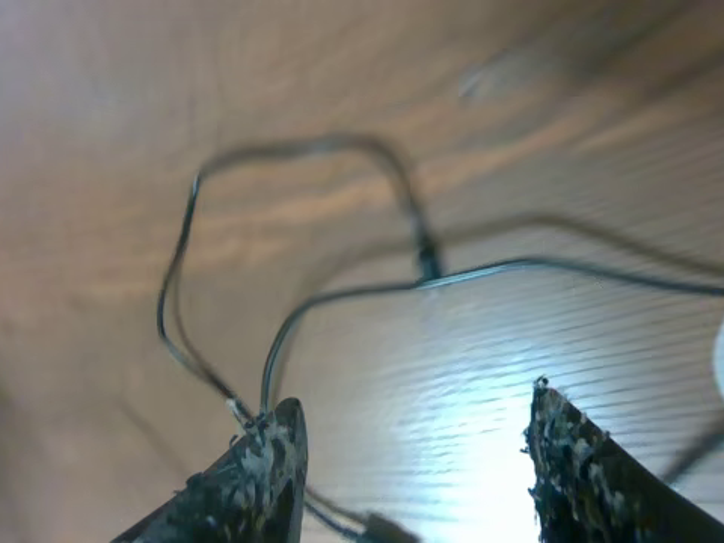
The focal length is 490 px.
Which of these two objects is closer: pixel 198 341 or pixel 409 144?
pixel 409 144

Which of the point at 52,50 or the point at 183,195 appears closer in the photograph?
the point at 183,195

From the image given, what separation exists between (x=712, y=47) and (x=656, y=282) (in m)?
0.097

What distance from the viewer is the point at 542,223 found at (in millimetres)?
219

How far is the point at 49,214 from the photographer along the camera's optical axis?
1.188ft

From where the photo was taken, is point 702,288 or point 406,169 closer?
point 702,288

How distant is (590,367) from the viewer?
8.56 inches

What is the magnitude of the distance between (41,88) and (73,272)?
12.6cm

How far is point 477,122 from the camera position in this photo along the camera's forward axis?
0.740 feet

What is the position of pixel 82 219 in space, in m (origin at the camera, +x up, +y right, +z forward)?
(0.035, -0.189, 0.349)

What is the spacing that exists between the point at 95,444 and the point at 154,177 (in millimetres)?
205

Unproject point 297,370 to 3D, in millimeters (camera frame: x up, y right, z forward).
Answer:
(-57, -36, 288)

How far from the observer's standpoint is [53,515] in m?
0.408

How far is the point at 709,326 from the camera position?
0.636 feet

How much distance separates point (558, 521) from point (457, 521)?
203mm

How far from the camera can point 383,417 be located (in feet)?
0.879

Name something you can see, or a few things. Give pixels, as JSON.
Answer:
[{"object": "black cable", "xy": [426, 272]}]

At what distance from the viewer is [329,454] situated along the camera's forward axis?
287 millimetres
